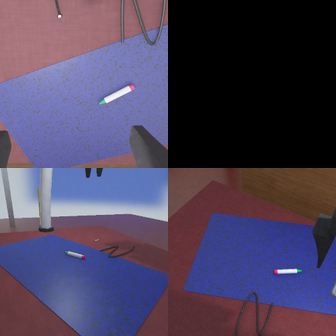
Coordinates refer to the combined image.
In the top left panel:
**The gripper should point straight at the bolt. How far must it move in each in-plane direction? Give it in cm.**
1.4cm to the left, then 5.5cm up.

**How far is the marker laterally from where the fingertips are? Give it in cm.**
11.8cm to the right.

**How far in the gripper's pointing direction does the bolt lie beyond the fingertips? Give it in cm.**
About 27.5cm.

